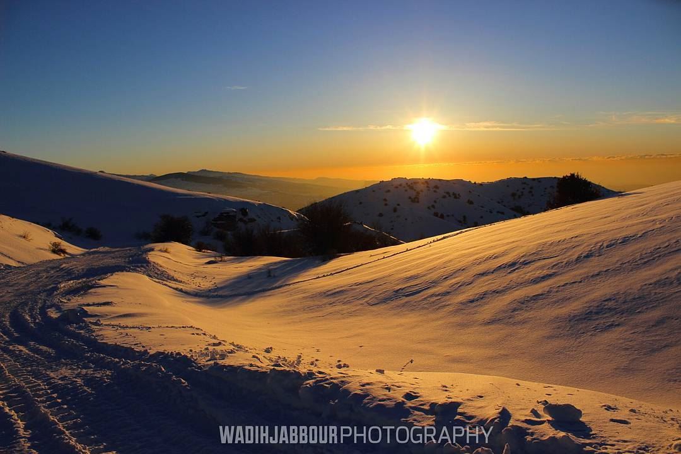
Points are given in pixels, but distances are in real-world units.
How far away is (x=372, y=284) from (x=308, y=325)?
226 cm

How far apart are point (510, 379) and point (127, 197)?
150ft

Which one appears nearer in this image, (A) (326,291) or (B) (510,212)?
(A) (326,291)

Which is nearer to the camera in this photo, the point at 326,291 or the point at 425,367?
the point at 425,367

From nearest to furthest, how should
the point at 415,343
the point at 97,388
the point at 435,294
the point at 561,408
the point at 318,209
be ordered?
the point at 561,408, the point at 97,388, the point at 415,343, the point at 435,294, the point at 318,209

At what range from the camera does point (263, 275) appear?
14.1 meters

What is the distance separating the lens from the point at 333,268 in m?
13.1

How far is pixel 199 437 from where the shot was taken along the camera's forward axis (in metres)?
3.21

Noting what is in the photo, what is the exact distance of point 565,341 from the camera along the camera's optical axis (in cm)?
449

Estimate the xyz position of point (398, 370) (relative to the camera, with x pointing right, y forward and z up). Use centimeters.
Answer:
(59, 457, -146)

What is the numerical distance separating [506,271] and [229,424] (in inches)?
198

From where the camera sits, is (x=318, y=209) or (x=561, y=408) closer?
(x=561, y=408)

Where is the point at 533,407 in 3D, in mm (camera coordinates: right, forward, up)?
(1336, 3111, -1249)

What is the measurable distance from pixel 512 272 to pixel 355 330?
2536 millimetres

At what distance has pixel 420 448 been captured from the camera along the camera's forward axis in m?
2.76

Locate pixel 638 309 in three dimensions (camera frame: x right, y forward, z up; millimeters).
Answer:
(3025, 4555, -835)

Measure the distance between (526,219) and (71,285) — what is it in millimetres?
11644

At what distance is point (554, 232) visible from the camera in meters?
8.34

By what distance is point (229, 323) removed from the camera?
7.83 metres

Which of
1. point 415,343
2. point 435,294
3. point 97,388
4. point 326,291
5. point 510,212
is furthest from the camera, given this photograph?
point 510,212

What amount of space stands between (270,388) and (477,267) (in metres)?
5.01

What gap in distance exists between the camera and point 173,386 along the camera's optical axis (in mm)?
3916

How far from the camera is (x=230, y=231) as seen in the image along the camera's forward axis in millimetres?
35719
